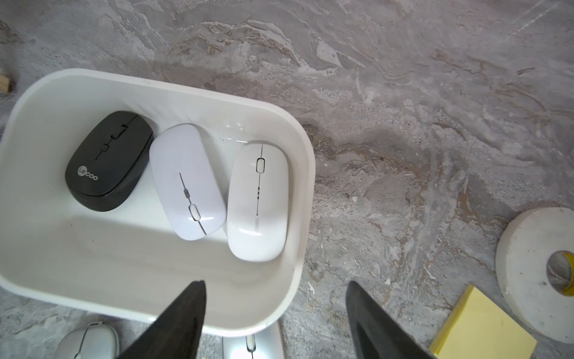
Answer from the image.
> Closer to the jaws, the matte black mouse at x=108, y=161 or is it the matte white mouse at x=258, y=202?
The matte white mouse
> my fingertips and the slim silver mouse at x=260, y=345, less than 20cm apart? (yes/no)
Yes
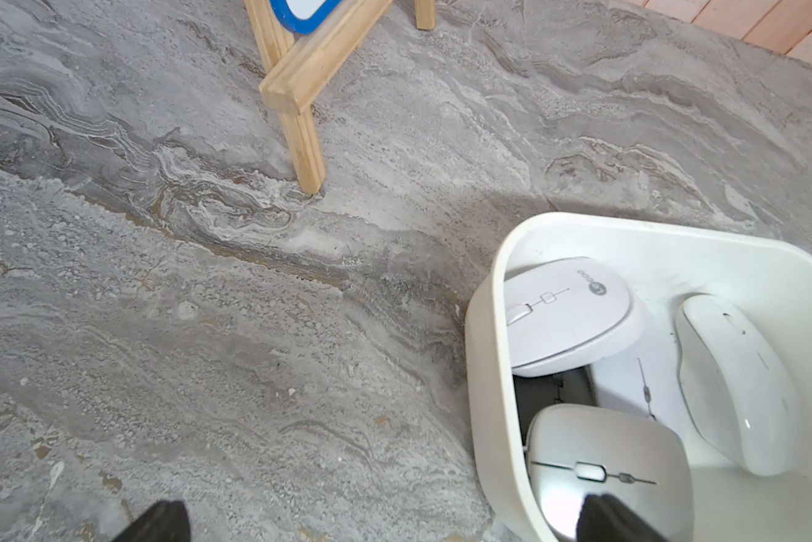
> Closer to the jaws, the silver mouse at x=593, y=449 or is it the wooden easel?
The silver mouse
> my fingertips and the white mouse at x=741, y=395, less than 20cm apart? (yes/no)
No
